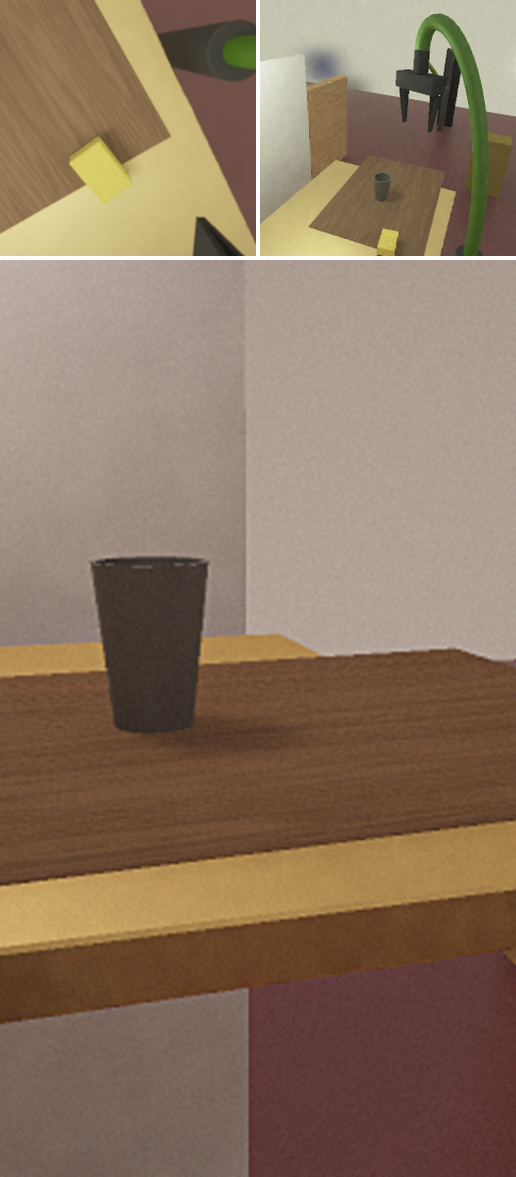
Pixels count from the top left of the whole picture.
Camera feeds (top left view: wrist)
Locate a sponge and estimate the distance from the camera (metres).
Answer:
[101, 169], 0.494 metres

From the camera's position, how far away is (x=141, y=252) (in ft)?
1.908

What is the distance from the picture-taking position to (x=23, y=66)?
479 millimetres

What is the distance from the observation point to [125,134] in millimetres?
525

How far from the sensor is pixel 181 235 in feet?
1.913

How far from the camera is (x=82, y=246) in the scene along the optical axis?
22.25 inches

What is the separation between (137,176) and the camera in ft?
1.794
